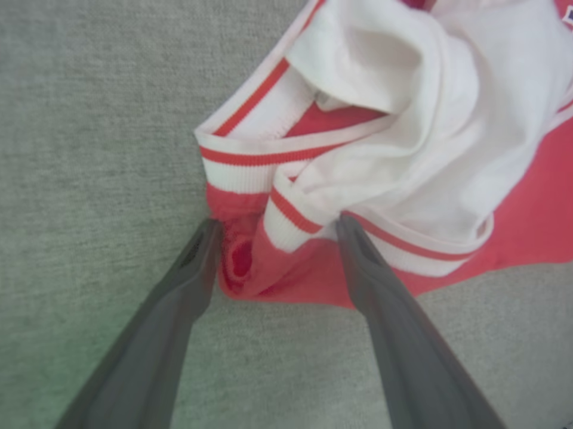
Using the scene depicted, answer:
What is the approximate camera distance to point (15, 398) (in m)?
0.085

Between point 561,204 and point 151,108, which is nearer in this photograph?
point 151,108

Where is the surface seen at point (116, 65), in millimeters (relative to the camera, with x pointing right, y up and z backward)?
(-52, 46, -87)

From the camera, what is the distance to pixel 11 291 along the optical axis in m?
0.083

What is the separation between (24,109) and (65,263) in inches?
1.82

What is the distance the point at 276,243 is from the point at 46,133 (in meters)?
0.075

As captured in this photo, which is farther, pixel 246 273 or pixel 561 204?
pixel 561 204

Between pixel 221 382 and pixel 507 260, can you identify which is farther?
pixel 507 260

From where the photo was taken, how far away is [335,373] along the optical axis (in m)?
0.118

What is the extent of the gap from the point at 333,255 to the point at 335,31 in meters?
0.073

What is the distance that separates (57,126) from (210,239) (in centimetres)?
5.6

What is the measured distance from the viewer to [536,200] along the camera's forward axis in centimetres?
13.5

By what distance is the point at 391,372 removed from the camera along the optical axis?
2.44 inches

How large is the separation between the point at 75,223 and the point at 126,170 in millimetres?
22

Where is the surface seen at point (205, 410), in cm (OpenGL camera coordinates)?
(-2.8, -6.8, -10.2)

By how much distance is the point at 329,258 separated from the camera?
10.6cm

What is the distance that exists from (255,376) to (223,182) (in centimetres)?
7.1

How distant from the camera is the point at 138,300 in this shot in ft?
0.304

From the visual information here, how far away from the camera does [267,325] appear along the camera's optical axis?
0.106 metres

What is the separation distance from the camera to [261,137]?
0.321 ft

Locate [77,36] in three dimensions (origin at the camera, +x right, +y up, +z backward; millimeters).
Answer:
(-63, 54, -84)
